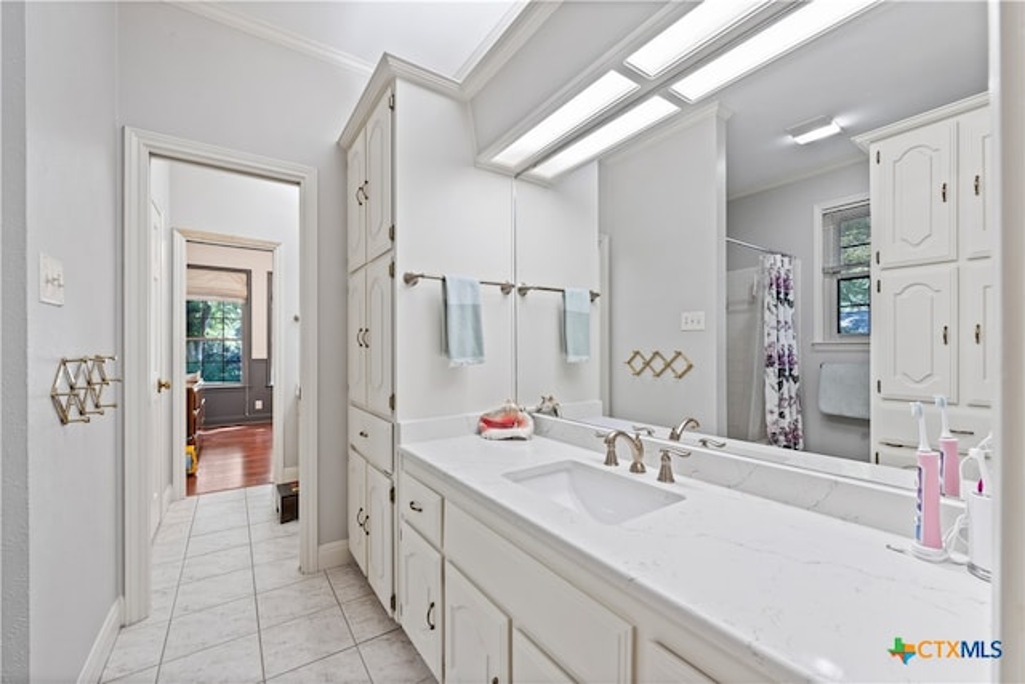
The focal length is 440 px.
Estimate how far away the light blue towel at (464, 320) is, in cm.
182.3
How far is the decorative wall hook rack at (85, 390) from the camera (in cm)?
127.6
